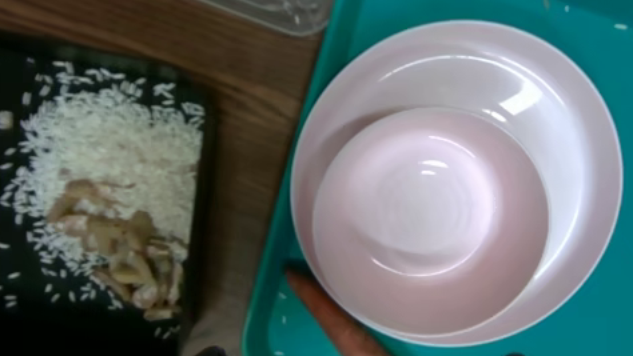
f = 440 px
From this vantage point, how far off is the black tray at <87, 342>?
11.2 inches
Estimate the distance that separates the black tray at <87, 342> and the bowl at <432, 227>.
9.4 inches
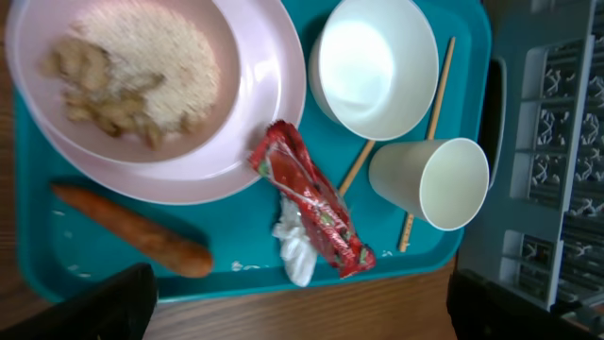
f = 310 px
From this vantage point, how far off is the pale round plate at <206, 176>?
9.7 inches
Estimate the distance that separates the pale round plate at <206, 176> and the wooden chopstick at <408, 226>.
8.8 inches
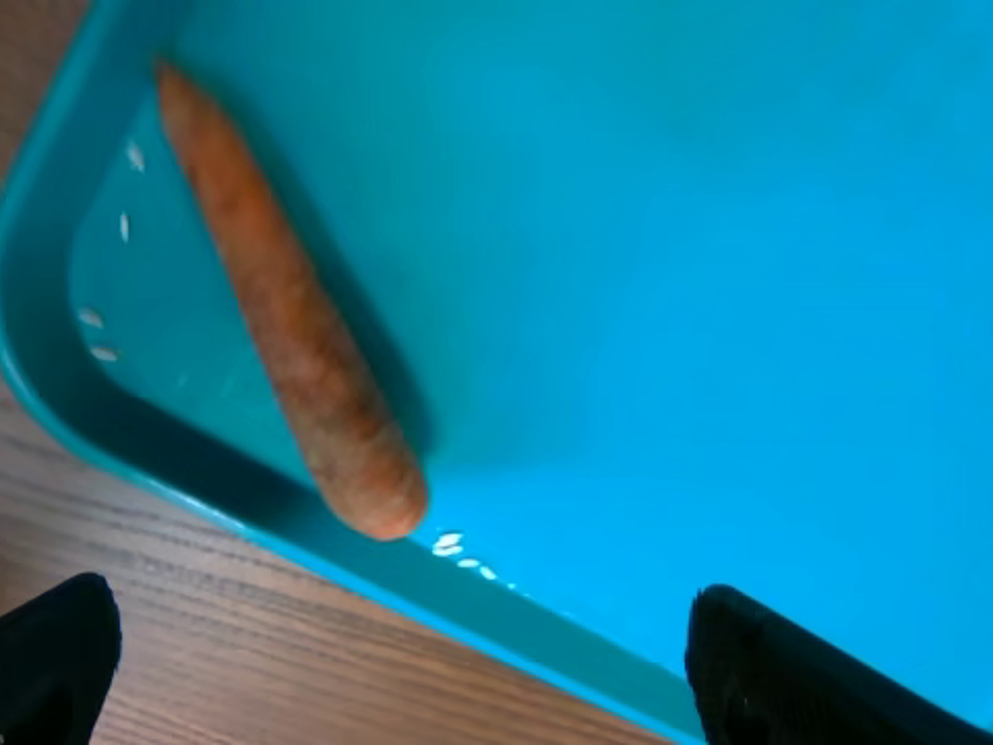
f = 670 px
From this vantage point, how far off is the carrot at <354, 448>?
6.4 inches
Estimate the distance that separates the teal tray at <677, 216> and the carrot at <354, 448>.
4.0 inches
